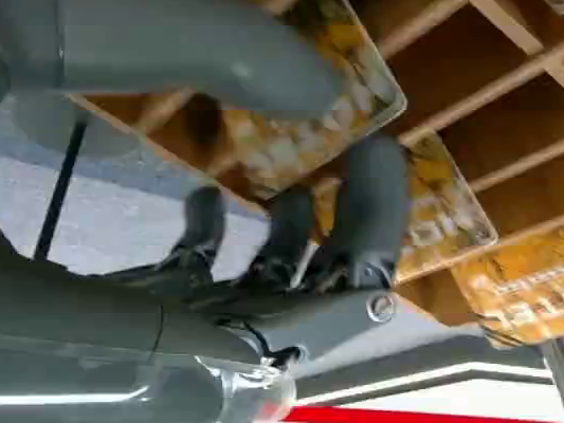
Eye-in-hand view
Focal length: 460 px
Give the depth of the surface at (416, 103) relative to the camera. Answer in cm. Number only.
14.1
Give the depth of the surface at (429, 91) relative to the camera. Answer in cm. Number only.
14.0
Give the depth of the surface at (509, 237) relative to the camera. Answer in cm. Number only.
15.9
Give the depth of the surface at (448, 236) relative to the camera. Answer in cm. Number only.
14.7
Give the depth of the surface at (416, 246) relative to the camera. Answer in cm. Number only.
15.2
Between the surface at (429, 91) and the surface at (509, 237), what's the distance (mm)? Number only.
62
